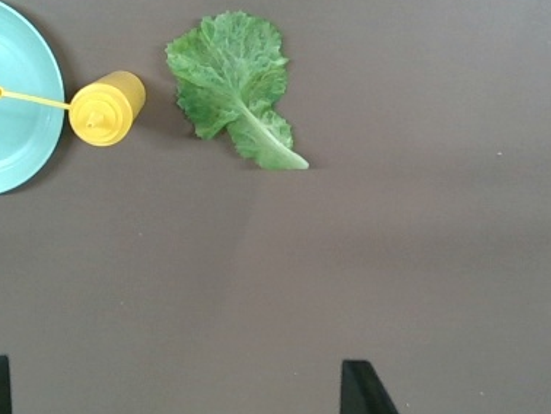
Q1. Tell me whether the yellow squeeze bottle is left or right of the end effector. Use a full sentence.
A1. Relative to the gripper, the yellow squeeze bottle is on the left.

Q2. Can you tell me the distance from the gripper's fingers to the green lettuce leaf (inches)? Use a full sentence.
A2. The distance separating the green lettuce leaf from the fingertips is 15.8 inches.

Q3. Does pointing the jaws straight at the yellow squeeze bottle require an upward or a downward shift in the gripper camera image? Use a full sentence.
A3. To point straight at the yellow squeeze bottle, the robot's hand shifts in its camera picture up.

